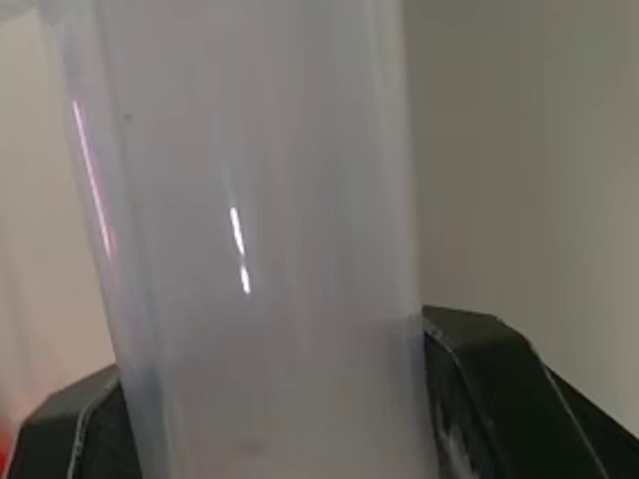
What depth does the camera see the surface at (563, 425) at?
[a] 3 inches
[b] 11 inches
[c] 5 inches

[a]

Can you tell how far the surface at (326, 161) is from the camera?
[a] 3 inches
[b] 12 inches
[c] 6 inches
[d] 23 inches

[a]

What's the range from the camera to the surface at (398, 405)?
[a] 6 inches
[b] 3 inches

[b]

